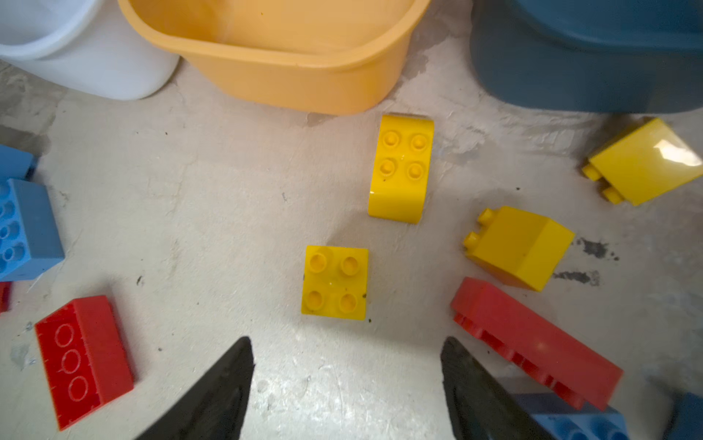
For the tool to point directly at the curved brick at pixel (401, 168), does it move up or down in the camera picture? up
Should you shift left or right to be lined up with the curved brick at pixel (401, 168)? right
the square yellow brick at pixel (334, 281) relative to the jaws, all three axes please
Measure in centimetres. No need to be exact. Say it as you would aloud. zero centimetres to the left; one centimetre up; three centimetres forward
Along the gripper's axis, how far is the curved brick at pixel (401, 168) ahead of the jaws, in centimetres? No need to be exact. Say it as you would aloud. eight centimetres
